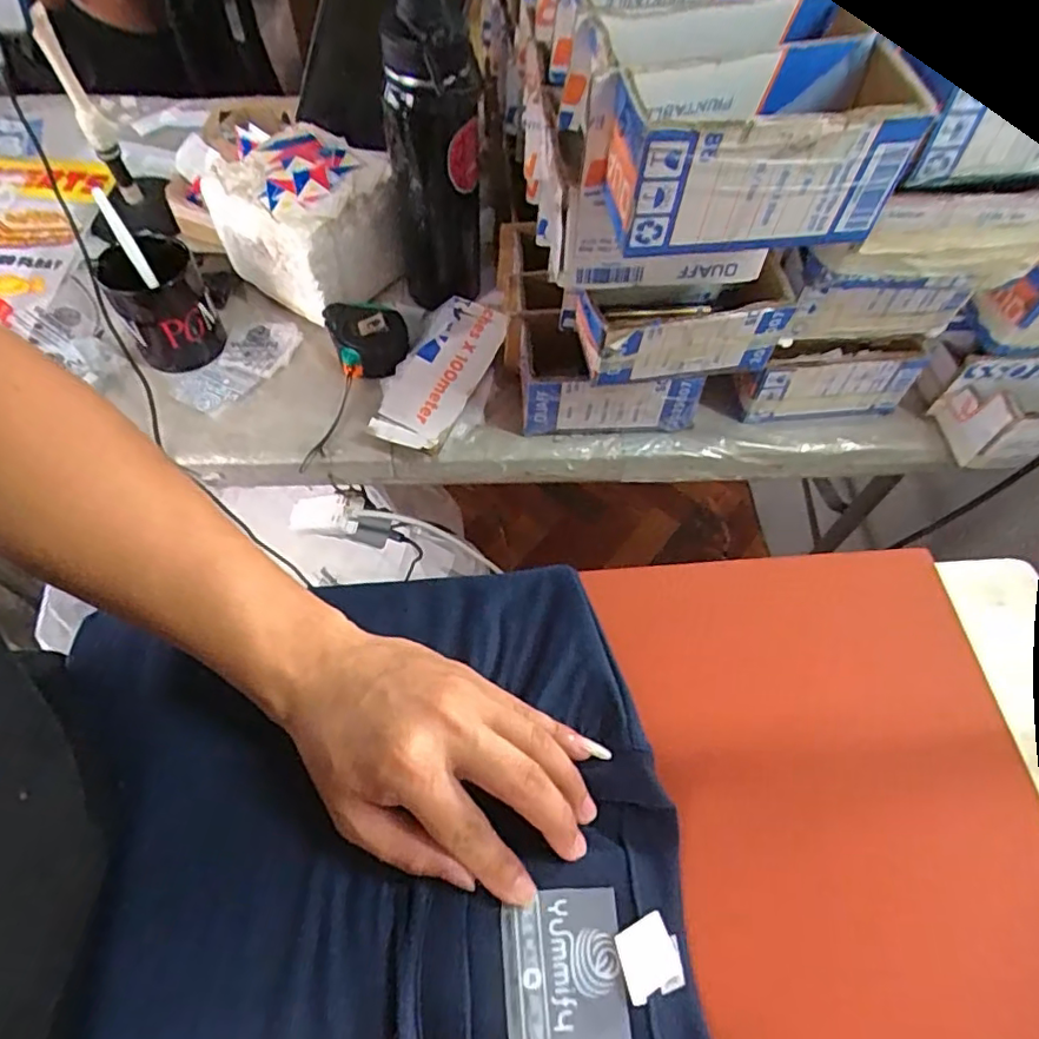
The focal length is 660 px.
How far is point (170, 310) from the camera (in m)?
0.582
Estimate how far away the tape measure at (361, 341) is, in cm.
64.3
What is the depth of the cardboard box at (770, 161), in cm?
36.0
